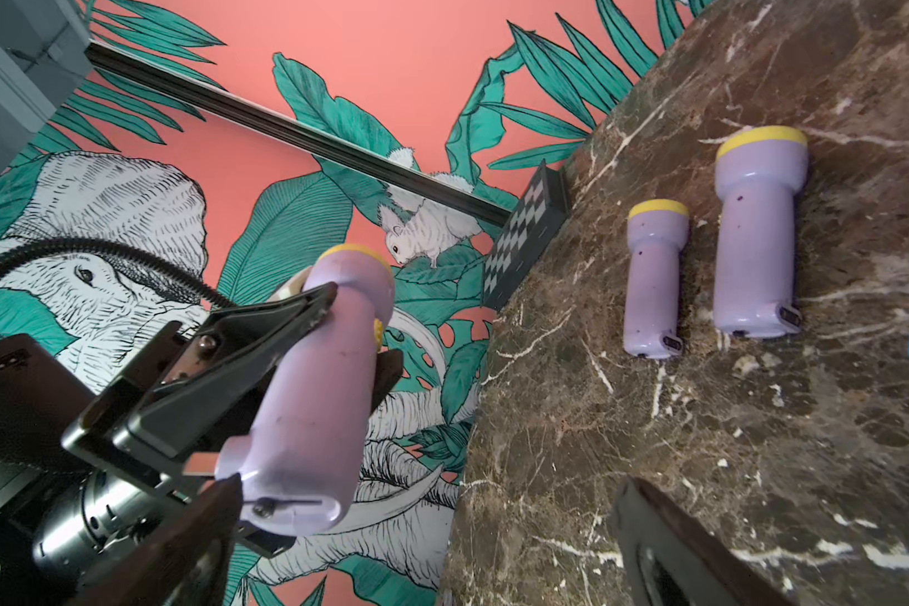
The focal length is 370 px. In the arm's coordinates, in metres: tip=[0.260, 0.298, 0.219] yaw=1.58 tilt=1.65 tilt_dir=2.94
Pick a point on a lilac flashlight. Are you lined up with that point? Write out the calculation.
Lilac flashlight: at (762, 160)
Going straight down, the gripper lands: right of the picture
Gap right in the picture ≈ 0.155 m (measured in the arm's xy plane; from this camera angle, the point appears left of the landing spot)
Gap up in the picture ≈ 0.163 m
Picture right, in the arm's axes = (cos(yaw), sin(yaw)) = (cos(1.58), sin(1.58)) = (-0.009, 1.000)
Picture up, in the arm's axes = (-sin(yaw), cos(yaw)) = (-1.000, -0.009)
Move = gap right · picture right + gap up · picture up = 0.155 · (-0.009, 1.000) + 0.163 · (-1.000, -0.009) = (-0.164, 0.154) m
Goal = tip + move = (0.260, 0.298) + (-0.164, 0.154) = (0.096, 0.452) m
Distance to move = √((-0.164)² + 0.154²) = 0.225 m
Lined up (within 0.02 m)? 0.225 ≥ 0.02, so no
